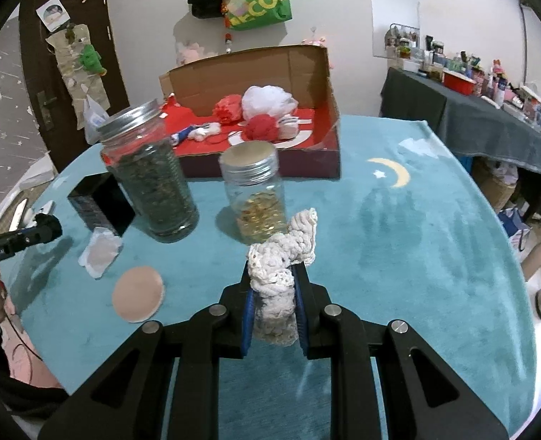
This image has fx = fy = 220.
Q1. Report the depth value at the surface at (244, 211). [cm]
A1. 16.1 cm.

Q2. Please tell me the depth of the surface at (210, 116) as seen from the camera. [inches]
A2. 18.1 in.

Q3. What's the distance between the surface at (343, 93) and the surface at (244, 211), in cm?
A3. 125.5 cm.

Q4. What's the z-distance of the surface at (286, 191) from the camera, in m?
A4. 0.233 m.

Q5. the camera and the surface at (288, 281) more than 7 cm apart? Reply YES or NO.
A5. YES.

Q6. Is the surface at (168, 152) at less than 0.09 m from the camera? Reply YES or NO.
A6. NO.

